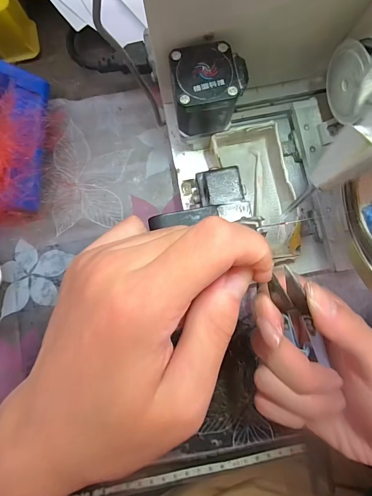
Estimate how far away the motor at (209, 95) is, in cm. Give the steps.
Opposite edges: (209, 41), (208, 136)
Actual span ~ 6.9 cm
Span in the image = sqrt((209 - 208)**2 + (136 - 41)**2) = 95 px
Focal length ~ 320 px
Distance = focal length * actual span / span in the image = 320 * 6.9 / 95 = 23.2 cm
